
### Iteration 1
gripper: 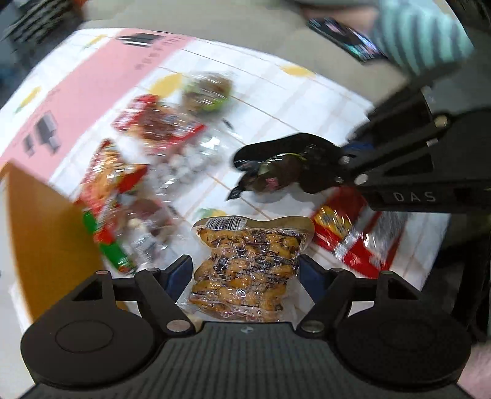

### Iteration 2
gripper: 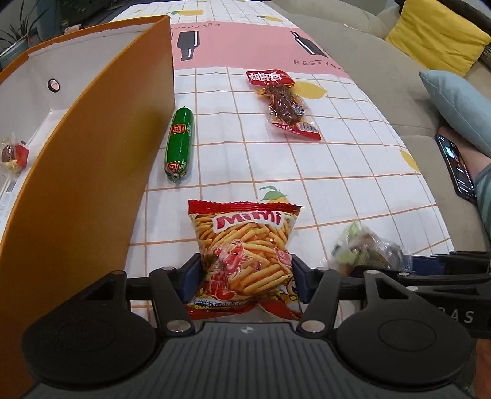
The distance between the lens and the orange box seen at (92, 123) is 9.2 cm.
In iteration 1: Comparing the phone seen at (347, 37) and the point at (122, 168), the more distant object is the phone seen at (347, 37).
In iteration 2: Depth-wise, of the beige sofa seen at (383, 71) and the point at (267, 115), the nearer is the point at (267, 115).
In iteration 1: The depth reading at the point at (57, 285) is 10.6 cm.
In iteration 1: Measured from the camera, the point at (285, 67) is 26.5 cm away.
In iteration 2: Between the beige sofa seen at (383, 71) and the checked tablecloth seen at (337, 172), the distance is 45.3 cm.
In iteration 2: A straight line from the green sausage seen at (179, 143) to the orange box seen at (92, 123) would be 10.2 cm long.
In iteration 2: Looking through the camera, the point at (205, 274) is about 12.3 cm away.
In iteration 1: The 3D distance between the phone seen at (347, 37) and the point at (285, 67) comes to 16.2 cm.
